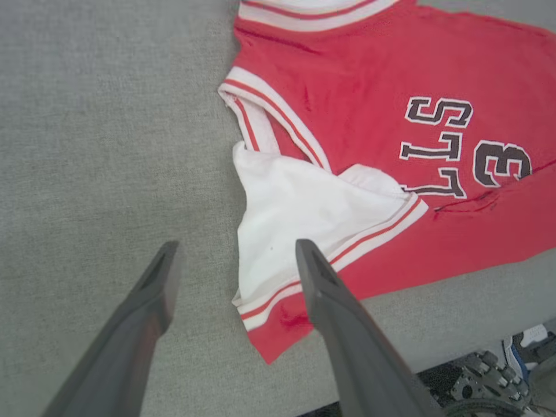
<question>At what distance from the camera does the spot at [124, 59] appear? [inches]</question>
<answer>About 7 inches.</answer>
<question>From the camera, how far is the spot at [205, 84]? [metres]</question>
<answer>About 0.19 metres.</answer>
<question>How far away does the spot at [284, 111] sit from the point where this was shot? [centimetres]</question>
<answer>About 20 centimetres.</answer>
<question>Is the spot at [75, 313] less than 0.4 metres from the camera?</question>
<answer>Yes.</answer>
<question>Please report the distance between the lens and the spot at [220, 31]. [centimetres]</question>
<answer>About 20 centimetres.</answer>
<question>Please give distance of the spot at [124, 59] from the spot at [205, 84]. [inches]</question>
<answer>About 2 inches.</answer>
